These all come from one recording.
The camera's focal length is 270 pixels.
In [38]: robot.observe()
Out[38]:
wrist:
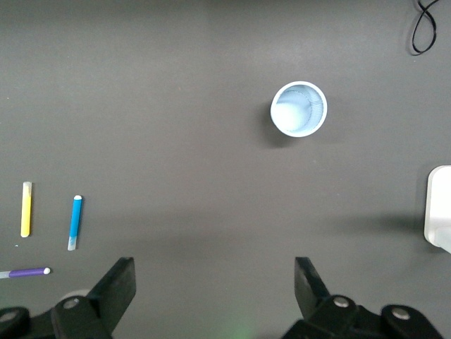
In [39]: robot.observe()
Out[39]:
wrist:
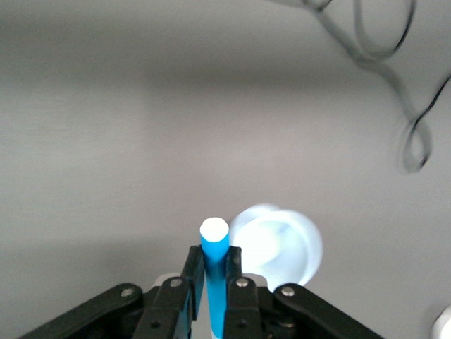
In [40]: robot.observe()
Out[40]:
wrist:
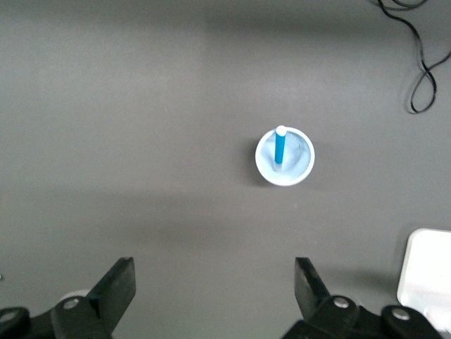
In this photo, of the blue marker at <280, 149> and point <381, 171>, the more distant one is point <381, 171>.
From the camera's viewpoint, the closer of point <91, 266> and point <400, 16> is point <400, 16>.
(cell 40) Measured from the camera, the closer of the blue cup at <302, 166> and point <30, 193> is the blue cup at <302, 166>.
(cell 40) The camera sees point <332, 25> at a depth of forty-eight centimetres.
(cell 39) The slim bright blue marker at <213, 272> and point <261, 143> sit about twenty-six centimetres from each other.
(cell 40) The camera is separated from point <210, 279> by fifty-seven centimetres.
